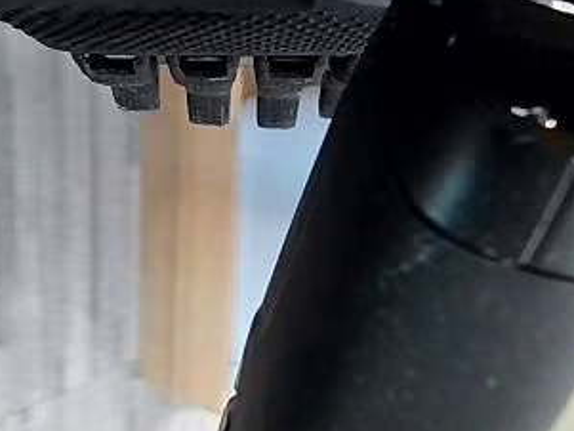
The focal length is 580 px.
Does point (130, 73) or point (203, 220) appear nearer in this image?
point (130, 73)

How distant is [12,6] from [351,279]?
5.1 centimetres

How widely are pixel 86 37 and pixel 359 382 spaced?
0.065 metres

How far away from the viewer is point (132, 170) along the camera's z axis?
869 millimetres

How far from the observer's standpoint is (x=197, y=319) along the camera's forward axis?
2.950 ft

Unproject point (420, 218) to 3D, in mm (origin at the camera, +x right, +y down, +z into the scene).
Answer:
(13, 0, 60)

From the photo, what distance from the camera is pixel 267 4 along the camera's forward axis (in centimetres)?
6.2

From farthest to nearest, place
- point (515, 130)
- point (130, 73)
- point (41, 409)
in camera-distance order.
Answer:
point (41, 409), point (130, 73), point (515, 130)

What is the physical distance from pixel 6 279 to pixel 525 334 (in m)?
0.773

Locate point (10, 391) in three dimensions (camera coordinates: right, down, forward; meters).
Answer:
(-0.365, 0.231, 0.777)

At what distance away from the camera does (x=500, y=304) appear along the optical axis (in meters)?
0.062

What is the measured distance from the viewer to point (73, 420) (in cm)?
88.0

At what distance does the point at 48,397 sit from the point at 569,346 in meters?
0.881

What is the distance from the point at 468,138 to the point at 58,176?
0.775m

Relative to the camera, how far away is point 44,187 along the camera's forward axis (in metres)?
0.746

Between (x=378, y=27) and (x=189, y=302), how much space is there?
864 millimetres

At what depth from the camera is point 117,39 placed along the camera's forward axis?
0.290 ft

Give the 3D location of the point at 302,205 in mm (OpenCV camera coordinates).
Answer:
(2, -1, 74)

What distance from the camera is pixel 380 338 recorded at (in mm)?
66

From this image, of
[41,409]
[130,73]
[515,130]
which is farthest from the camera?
[41,409]

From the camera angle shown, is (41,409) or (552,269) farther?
(41,409)

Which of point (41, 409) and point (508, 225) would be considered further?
point (41, 409)

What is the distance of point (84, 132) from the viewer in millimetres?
780
